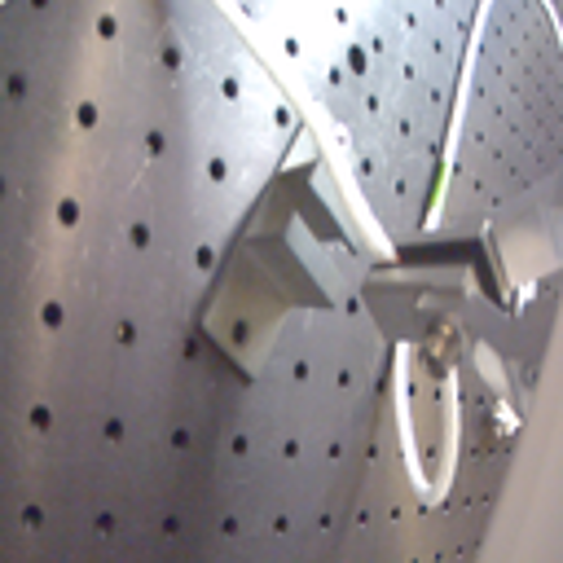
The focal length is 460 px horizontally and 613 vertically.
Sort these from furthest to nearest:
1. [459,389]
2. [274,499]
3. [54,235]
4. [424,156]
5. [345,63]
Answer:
[459,389] → [424,156] → [345,63] → [274,499] → [54,235]

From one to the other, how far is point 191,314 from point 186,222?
0.93 inches

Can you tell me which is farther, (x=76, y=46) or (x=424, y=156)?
(x=424, y=156)

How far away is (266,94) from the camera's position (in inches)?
6.82

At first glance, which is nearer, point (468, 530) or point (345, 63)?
point (345, 63)

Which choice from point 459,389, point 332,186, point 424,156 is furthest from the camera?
point 459,389

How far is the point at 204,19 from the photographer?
15.7 centimetres

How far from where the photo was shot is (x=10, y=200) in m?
0.119

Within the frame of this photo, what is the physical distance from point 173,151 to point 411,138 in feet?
0.422

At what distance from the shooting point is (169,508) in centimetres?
15.1

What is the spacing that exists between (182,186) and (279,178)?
0.038 m

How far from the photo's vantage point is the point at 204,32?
0.157 metres

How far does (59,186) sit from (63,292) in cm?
2.4

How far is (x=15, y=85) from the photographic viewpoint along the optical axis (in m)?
0.133

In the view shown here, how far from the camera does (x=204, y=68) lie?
0.157 metres

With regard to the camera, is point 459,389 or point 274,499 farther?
point 459,389

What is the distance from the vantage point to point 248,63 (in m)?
0.168

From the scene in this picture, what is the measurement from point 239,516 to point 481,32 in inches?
10.55

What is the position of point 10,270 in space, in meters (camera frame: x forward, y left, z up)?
(0.120, 0.081, 0.003)

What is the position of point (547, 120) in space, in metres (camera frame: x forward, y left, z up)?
(0.343, -0.223, 0.105)

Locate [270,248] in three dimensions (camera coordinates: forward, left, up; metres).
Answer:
(0.155, 0.005, 0.009)

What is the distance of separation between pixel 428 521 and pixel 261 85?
7.67 inches

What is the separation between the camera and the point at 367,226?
0.456ft
